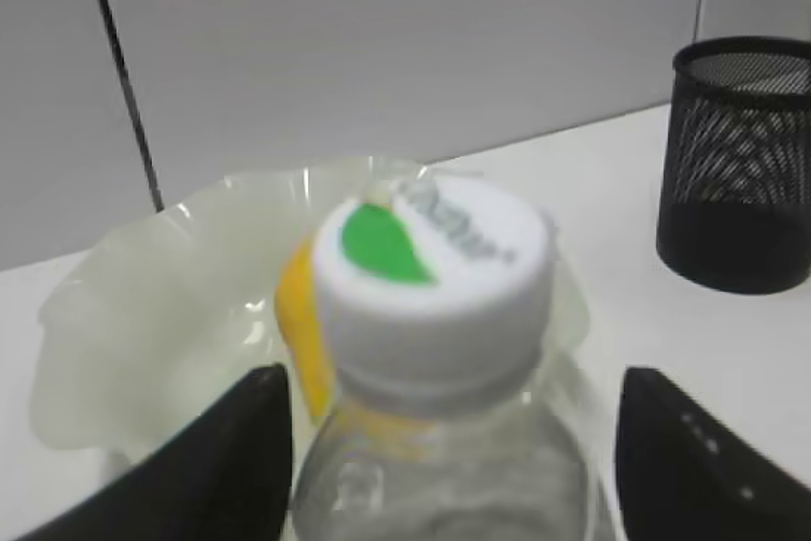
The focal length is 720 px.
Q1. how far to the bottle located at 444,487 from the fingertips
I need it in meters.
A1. 0.024m.

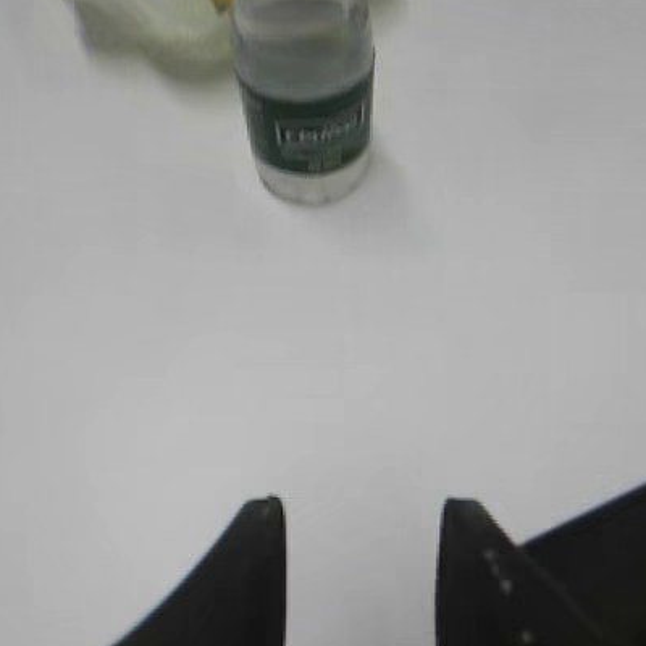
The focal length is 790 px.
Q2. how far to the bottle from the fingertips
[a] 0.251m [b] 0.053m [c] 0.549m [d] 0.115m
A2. [a]

